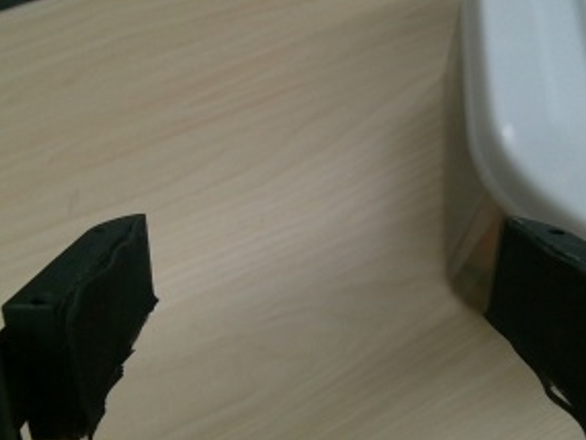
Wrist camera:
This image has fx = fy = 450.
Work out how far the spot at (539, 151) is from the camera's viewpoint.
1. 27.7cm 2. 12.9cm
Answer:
2
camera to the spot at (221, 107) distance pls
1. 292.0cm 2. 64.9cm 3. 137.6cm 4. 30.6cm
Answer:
4
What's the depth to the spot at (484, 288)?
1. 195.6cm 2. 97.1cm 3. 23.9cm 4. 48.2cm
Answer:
3
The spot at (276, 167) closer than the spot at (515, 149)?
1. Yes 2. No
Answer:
2
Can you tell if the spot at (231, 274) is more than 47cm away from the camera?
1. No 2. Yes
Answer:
1
